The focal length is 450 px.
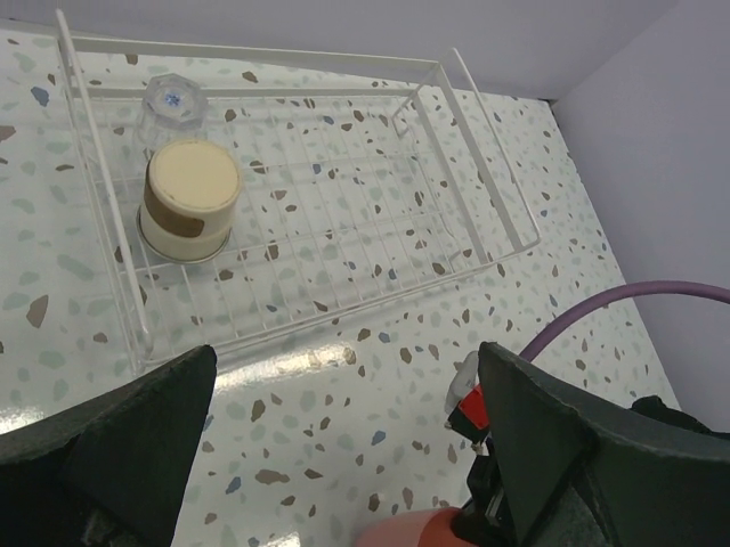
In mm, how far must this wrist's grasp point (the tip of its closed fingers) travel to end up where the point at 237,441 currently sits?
296

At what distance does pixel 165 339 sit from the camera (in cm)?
39.4

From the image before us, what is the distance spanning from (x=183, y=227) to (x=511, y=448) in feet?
0.95

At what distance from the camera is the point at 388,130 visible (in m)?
0.62

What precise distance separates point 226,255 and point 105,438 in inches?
14.98

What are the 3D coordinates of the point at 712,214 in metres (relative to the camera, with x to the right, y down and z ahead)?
(0.542, -0.099, 0.701)

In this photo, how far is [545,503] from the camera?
0.09 m

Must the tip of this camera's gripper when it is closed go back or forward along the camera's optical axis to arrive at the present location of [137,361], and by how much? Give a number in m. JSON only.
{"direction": "forward", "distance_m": 0.222}

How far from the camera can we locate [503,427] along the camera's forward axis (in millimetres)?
121

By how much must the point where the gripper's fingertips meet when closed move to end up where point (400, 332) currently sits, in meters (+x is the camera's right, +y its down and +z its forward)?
(0.041, 0.039, 0.368)

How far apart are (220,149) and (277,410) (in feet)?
0.79

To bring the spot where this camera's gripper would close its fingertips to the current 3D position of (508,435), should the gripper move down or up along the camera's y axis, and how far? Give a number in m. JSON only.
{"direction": "down", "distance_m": 0.018}

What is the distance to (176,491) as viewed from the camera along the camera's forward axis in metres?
0.11

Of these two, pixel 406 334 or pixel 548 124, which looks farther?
pixel 548 124

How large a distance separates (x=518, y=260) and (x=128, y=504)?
63.0 centimetres

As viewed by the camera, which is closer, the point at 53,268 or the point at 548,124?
the point at 53,268

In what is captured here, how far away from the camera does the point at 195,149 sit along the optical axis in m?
0.33

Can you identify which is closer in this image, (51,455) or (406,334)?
(51,455)

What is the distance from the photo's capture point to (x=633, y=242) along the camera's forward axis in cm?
80.6

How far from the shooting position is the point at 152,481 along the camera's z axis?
101mm

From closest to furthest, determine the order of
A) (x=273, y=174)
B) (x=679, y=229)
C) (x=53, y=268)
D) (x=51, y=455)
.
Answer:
1. (x=51, y=455)
2. (x=53, y=268)
3. (x=273, y=174)
4. (x=679, y=229)

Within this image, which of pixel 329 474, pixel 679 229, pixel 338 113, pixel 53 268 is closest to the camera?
pixel 53 268

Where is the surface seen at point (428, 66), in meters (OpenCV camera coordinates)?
(0.069, -0.261, 0.549)

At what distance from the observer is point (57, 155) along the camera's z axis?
1.324ft

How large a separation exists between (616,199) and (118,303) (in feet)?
2.70

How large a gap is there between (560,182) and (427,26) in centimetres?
35.8

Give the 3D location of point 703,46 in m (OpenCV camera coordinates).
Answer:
(0.518, -0.362, 0.690)
